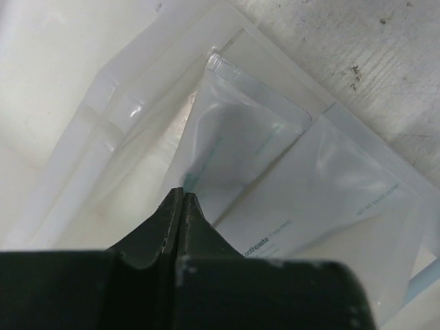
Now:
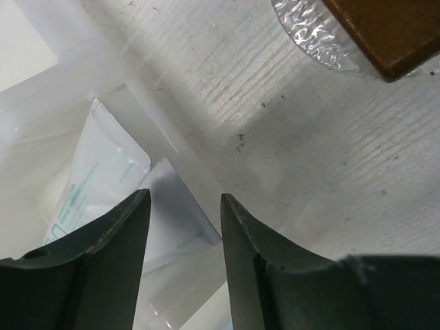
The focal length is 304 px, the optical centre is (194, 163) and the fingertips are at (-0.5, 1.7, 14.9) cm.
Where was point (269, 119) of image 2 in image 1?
[391, 38]
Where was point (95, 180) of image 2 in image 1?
[217, 161]
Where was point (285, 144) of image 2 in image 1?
[416, 63]
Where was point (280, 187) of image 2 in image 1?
[418, 118]
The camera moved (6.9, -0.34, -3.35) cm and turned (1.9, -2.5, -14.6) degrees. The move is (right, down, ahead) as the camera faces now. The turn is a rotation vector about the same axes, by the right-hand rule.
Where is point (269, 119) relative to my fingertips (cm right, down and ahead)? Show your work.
In image 1: (391, 38)
Lens distortion: small
Corrected for the turn = (391, 38) rotated by (-1.9, 2.5, 14.6) degrees = (433, 102)
Parallax in x = 433 - 269 = 164 px
Pixels from centre = 433 - 194 = 239 px
Depth = (focal length × move right - pixels from centre × move ahead) / parallax = (304 × 6.9 - 239 × (-3.35)) / 164 = (2097.6 - (-800.65)) / 164 = 2898.25 / 164 = 17.7 cm
Right of the camera = (x - centre x) × depth / focal length = (269 - 194) × 17.7 / 304 = 4.4 cm
Down from the camera = (y - centre y) × depth / focal length = (119 - 163) × 17.7 / 304 = -2.6 cm
Offset = (right, down, depth) - fingertips = (4.4, -2.6, 17.7) - (-0.5, 1.7, 14.9) = (4.9, -4.3, 2.8) cm
Between the fingers? no
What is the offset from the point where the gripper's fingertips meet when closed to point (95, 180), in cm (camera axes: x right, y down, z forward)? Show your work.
In image 1: (217, 161)
Lens distortion: small
Corrected for the turn = (217, 161) rotated by (-1.9, 2.5, 14.6) degrees = (229, 179)
Parallax in x = 229 - 95 = 134 px
Pixels from centre = 229 - 194 = 35 px
Depth = (focal length × move right - pixels from centre × move ahead) / parallax = (304 × 6.9 - 35 × (-3.35)) / 134 = (2097.6 - (-117.25)) / 134 = 2214.85 / 134 = 16.5 cm
Right of the camera = (x - centre x) × depth / focal length = (95 - 194) × 16.5 / 304 = -5.4 cm
Down from the camera = (y - centre y) × depth / focal length = (180 - 163) × 16.5 / 304 = 0.9 cm
Offset = (right, down, depth) - fingertips = (-5.4, 0.9, 16.5) - (-0.5, 1.7, 14.9) = (-4.9, -0.8, 1.6) cm
Between the fingers? no
